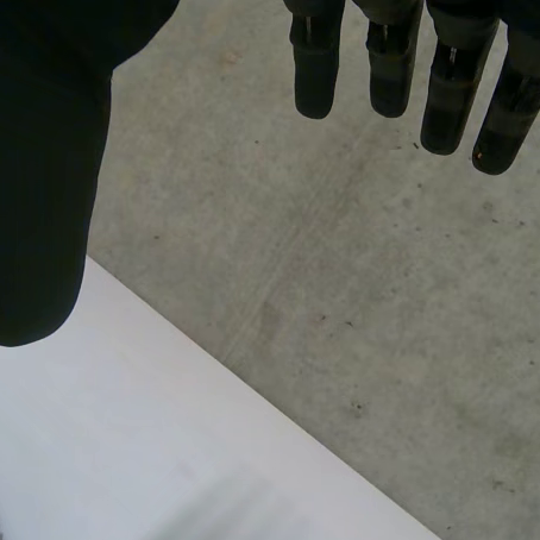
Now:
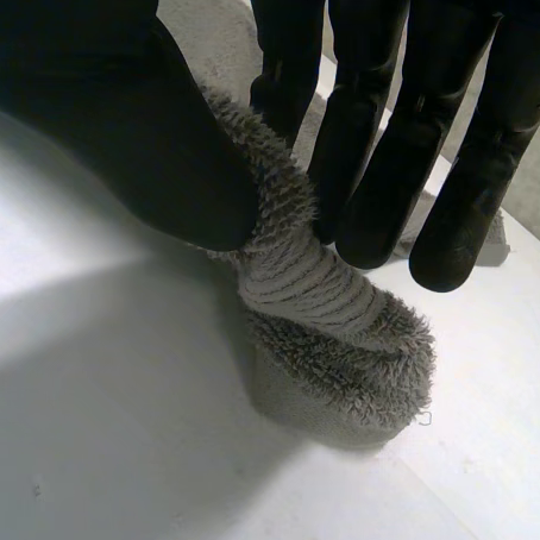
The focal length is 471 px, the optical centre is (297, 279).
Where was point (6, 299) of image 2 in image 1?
out of view
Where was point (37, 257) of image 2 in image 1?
out of view
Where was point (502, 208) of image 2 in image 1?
[363, 476]
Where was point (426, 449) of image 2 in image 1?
out of view
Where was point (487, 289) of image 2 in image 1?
out of view
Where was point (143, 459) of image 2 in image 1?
out of view
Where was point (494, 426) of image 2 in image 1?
out of view
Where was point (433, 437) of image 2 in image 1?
out of view
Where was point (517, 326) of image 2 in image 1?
out of view
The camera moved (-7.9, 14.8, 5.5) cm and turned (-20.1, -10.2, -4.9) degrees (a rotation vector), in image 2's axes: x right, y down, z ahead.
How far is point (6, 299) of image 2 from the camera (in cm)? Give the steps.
In image 1: out of view, so can't triangulate
Depth by eye ~ 12.9 cm
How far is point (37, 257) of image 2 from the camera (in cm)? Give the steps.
In image 1: out of view, so can't triangulate
Depth by eye ~ 14.3 cm
